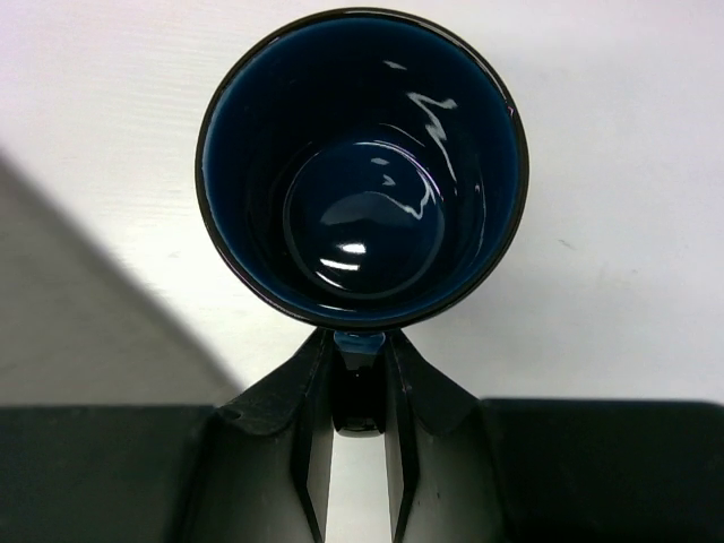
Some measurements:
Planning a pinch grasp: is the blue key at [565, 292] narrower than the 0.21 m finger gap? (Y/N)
Not in this picture
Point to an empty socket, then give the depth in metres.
Not in view
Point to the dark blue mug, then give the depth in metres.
[362, 170], 0.17 m
